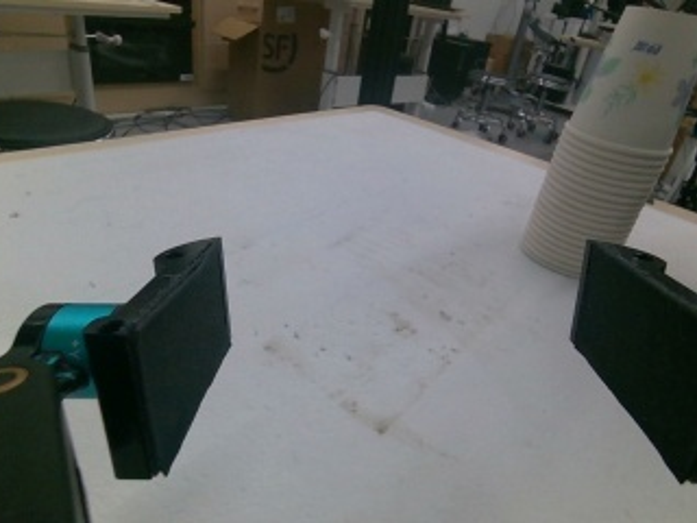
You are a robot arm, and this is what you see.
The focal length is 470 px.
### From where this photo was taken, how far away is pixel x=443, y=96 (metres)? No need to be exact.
3.66 m

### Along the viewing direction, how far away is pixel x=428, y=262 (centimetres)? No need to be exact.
33 cm

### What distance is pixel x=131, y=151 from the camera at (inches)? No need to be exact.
17 in

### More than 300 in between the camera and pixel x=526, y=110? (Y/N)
N

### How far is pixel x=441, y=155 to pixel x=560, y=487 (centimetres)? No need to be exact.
44 cm

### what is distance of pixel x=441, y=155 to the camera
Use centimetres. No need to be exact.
57 cm

